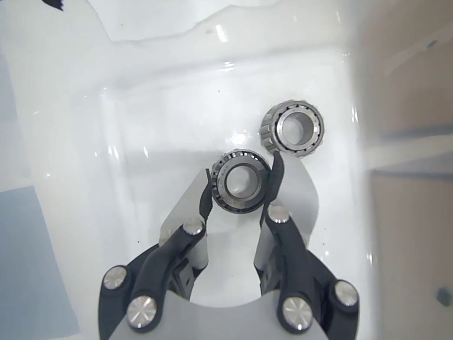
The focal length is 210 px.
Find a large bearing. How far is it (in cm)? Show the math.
Position in the image: (292, 126)
Endpoints: (261, 123), (323, 131)
Apparent size = sqrt((323 - 261)^2 + (131 - 123)^2) = 63 px
Actual size: about 4.0 cm
Distance = focal length * actual size / apparent size = 210 * 4.0 / 63 = 13.3 cm
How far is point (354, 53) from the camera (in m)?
0.129
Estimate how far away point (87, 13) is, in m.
0.134
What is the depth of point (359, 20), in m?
0.122
